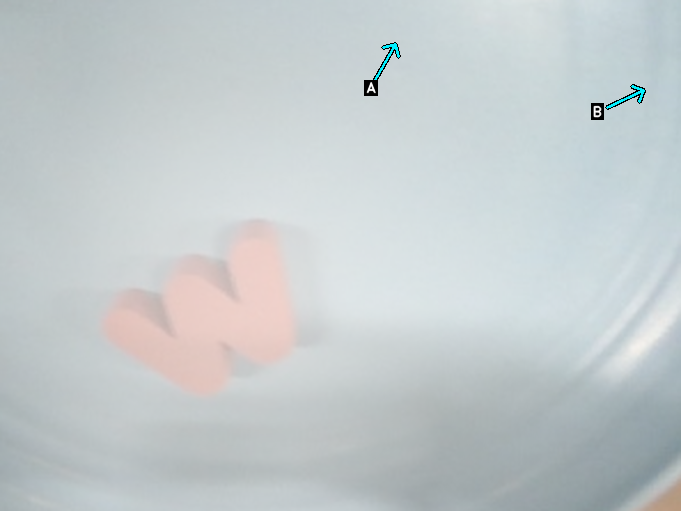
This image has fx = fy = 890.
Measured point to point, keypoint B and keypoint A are 4.2 centimeters apart.
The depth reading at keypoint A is 14.7 centimeters.
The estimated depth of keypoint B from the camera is 14.9 centimeters.
